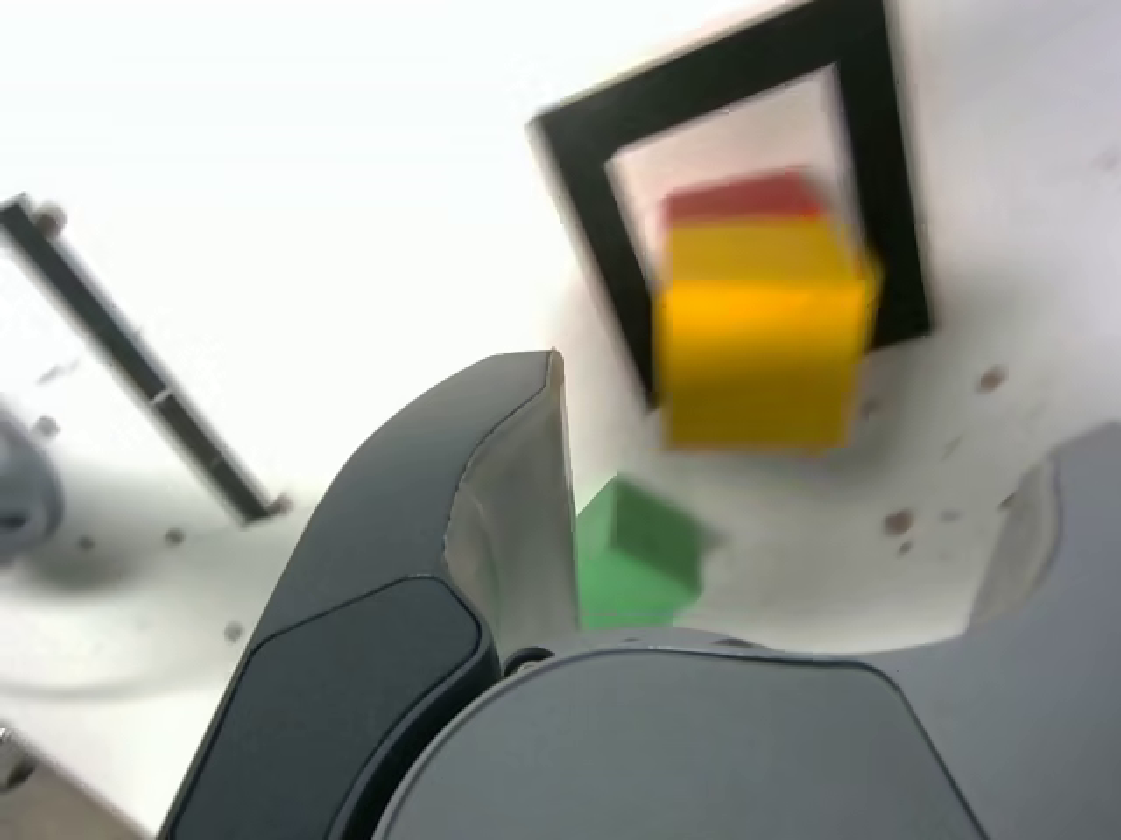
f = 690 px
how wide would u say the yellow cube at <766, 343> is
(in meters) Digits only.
0.042
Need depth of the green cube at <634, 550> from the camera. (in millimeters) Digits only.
237
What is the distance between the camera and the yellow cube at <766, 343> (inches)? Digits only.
5.5
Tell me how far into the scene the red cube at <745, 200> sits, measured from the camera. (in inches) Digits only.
7.2
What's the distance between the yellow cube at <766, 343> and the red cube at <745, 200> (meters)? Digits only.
0.062
